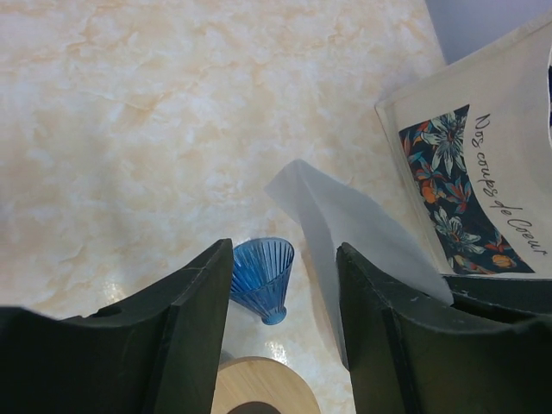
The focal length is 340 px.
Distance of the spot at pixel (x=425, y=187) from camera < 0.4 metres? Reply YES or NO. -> NO
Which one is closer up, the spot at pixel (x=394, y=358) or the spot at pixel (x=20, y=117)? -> the spot at pixel (x=394, y=358)
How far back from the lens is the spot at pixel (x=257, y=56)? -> 0.458 metres
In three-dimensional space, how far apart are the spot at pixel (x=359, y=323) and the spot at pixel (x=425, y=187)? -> 0.419 metres
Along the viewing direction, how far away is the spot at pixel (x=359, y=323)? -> 0.101 metres
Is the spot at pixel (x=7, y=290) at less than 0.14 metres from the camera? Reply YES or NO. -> NO
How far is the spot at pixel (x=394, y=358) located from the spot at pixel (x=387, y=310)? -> 0.011 metres
